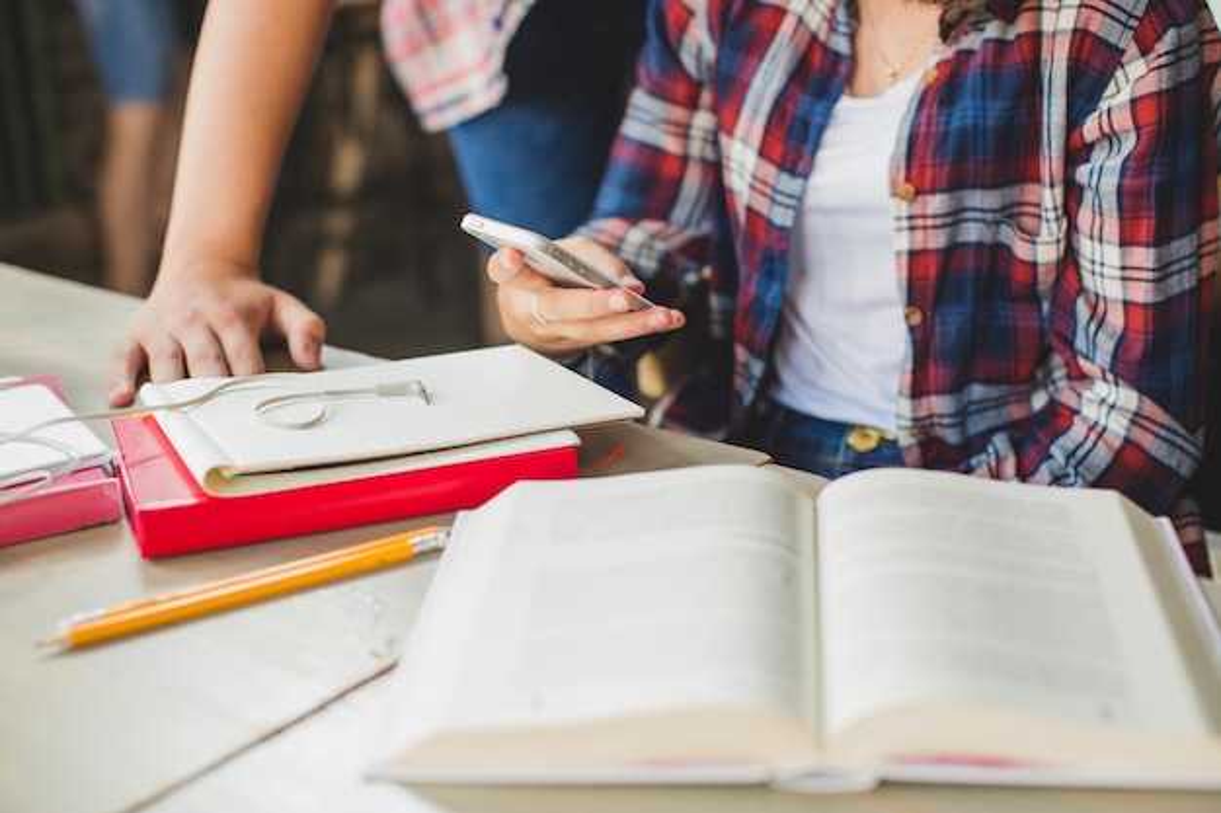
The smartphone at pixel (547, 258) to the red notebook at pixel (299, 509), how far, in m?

0.181 metres

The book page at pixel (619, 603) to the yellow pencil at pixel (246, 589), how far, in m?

0.165 metres

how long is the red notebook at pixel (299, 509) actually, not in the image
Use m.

0.191 metres

